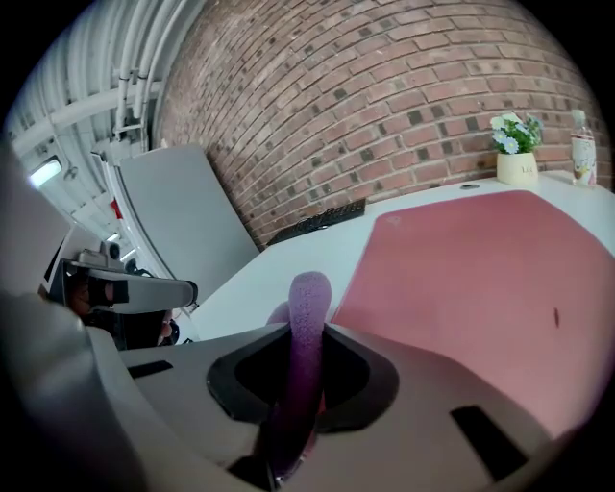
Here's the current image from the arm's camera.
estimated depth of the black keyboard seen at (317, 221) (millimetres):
511
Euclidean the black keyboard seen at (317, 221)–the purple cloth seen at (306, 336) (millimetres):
456
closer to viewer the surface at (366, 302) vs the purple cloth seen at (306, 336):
purple cloth seen at (306, 336)
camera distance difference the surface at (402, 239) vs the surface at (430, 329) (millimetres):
131
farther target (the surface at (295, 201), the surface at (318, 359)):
surface at (295, 201)
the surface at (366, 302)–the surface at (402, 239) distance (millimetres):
141
